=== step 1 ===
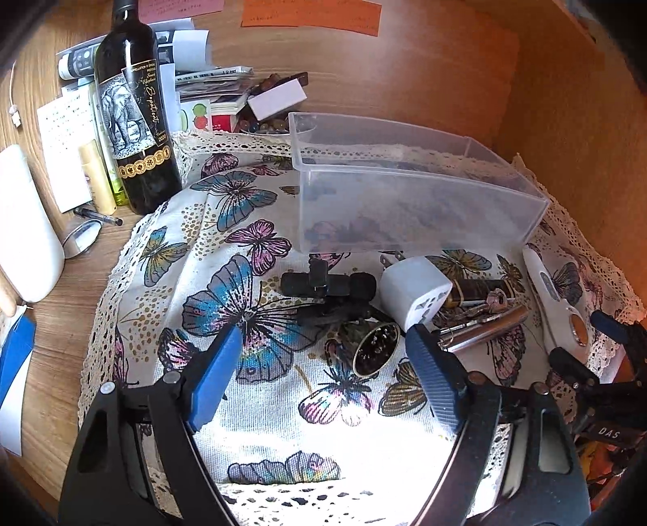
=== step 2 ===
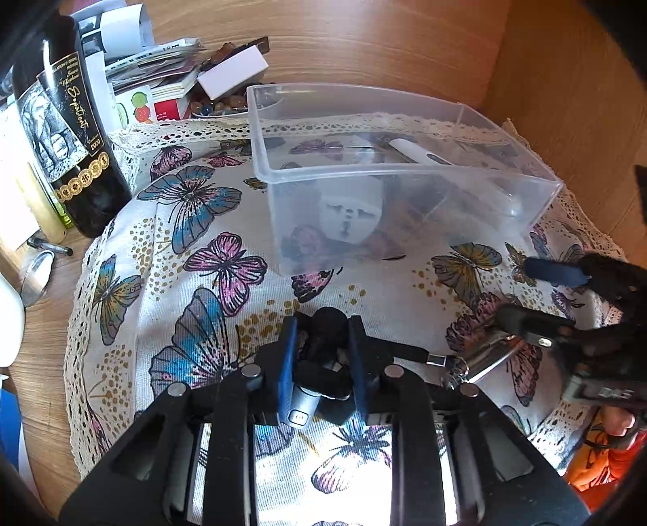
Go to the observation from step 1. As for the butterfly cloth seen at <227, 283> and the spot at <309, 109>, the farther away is the spot at <309, 109>.
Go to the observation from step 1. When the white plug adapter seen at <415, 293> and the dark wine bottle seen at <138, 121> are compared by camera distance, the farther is the dark wine bottle.
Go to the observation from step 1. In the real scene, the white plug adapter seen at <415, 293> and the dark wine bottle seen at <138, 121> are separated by 0.264 m, point to point.
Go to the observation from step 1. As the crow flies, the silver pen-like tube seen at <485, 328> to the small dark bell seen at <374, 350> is 0.082 m.
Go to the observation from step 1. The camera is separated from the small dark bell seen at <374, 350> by 0.130 m.
